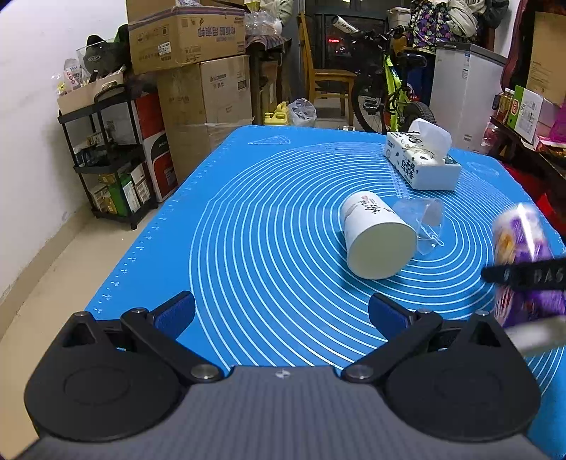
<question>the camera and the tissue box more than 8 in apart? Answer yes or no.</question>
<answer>yes</answer>
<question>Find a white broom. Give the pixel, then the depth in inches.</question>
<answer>not in the image</answer>
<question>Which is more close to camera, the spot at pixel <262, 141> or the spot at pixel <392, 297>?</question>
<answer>spot at pixel <392, 297></answer>
